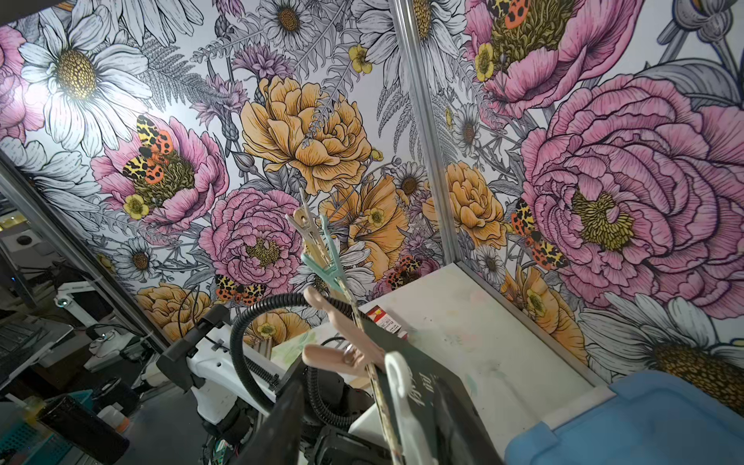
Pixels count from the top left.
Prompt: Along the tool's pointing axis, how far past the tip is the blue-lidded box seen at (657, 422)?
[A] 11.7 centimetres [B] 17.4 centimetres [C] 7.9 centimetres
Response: [A] 11.7 centimetres

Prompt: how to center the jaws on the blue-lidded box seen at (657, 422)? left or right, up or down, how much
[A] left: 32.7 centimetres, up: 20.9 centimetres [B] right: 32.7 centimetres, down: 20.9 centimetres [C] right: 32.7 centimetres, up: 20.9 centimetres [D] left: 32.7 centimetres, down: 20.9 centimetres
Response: [B] right: 32.7 centimetres, down: 20.9 centimetres

